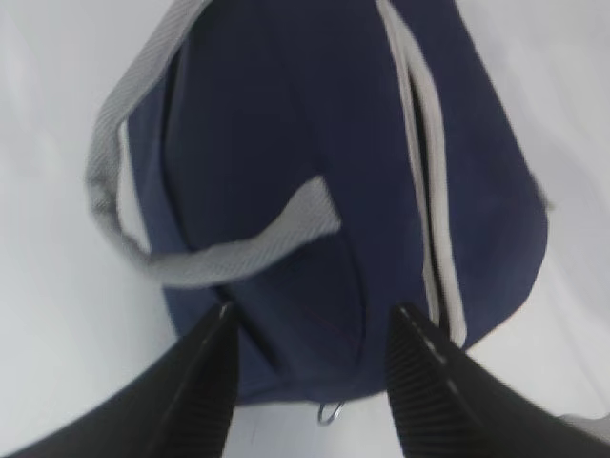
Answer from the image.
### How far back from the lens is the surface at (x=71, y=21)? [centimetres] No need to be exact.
37 cm

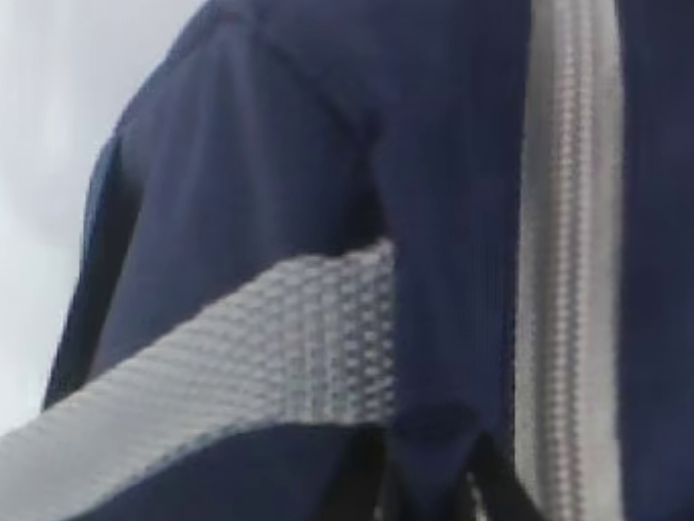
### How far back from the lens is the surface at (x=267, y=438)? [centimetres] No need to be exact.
12 cm

